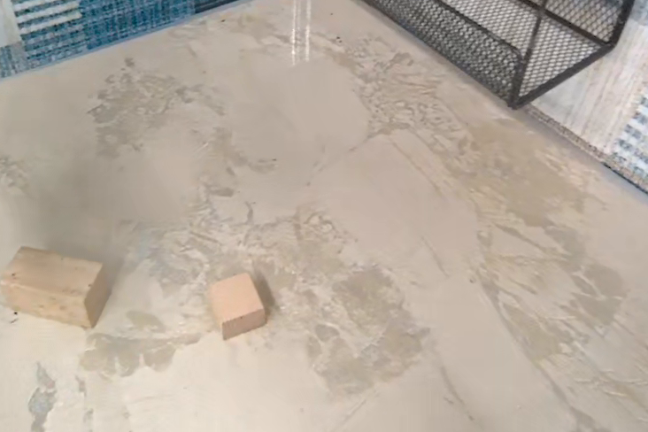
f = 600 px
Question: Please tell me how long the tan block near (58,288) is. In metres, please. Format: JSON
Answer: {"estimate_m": 0.067}

